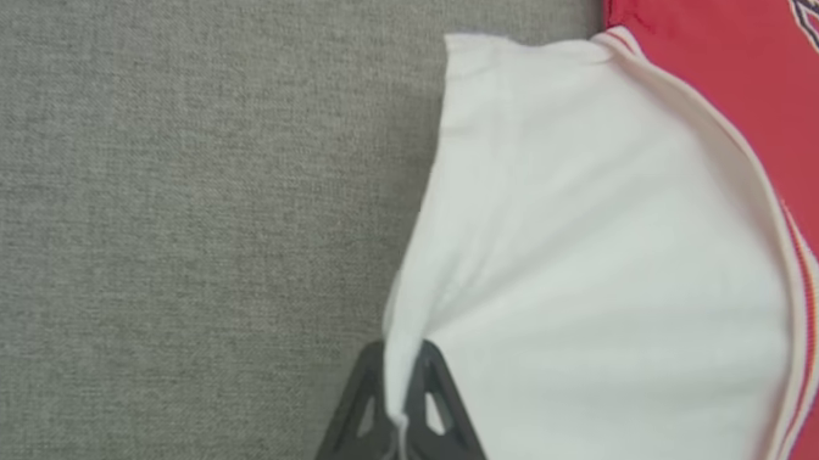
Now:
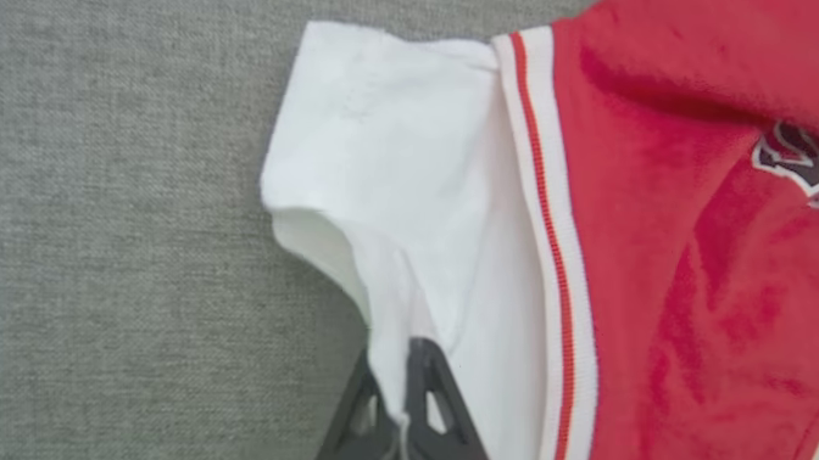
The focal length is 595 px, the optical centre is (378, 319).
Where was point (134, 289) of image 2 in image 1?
[408, 222]
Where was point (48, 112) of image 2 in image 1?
[346, 94]
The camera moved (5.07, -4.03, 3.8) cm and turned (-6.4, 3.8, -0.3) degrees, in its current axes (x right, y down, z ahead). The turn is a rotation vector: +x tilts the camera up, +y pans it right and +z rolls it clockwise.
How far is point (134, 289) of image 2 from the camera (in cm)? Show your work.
In image 1: (408, 222)
Lens distortion: small
Corrected for the turn = (408, 222) rotated by (6.4, -3.8, 0.3) degrees = (369, 152)
Disparity in x = 369 - 134 = 235 px
Pixels from centre = 369 - 378 = -9 px
Depth = (focal length × move right - pixels from centre × move ahead) / disparity = (595 × 5.07 - (-9) × 3.8) / 235 = (3016.65 - (-34.2)) / 235 = 3050.85 / 235 = 13.0 cm
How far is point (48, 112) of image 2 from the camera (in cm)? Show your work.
In image 1: (346, 94)
Lens distortion: small
Corrected for the turn = (346, 94) rotated by (6.4, -3.8, 0.3) degrees = (305, 12)
Disparity in x = 305 - 48 = 257 px
Pixels from centre = 305 - 378 = -73 px
Depth = (focal length × move right - pixels from centre × move ahead) / disparity = (595 × 5.07 - (-73) × 3.8) / 257 = (3016.65 - (-277.4)) / 257 = 3294.05 / 257 = 12.8 cm
